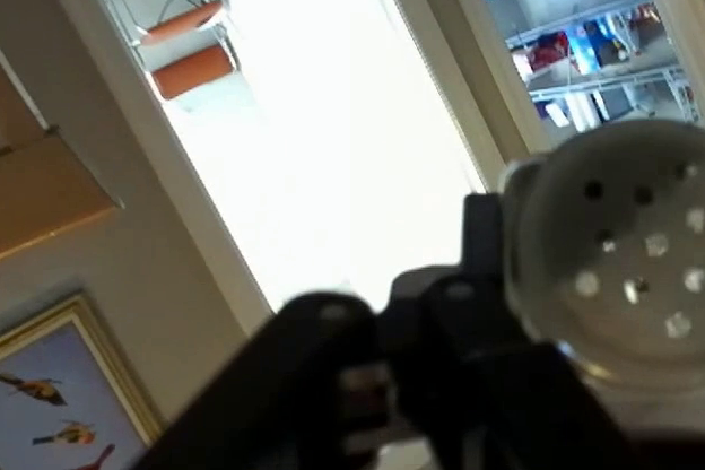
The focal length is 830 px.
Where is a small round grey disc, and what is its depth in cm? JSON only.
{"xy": [652, 251], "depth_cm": 13.4}
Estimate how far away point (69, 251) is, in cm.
198.6
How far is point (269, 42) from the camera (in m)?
3.415
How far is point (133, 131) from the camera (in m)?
2.070
